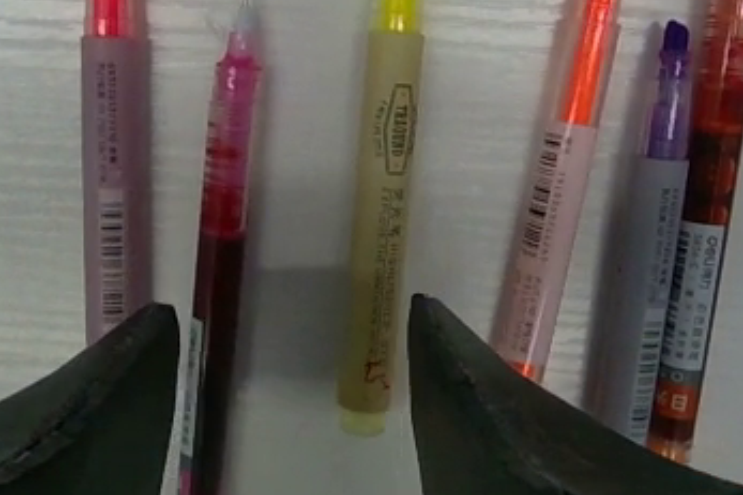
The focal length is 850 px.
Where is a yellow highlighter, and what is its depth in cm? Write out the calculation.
Position in the image: (395, 35)
Endpoints: (359, 161), (410, 165)
Span in pixels = sqrt((410 - 359)^2 + (165 - 161)^2) = 51 px
Physical span ≈ 1.0 cm
Distance from the camera = focal length * physical span / span in pixels = 850 * 1.0 / 51 = 16.7 cm
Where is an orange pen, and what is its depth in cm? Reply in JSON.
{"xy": [534, 290], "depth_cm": 17.3}
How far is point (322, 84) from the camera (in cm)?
16.7
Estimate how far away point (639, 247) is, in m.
0.164
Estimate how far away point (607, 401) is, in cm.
17.2
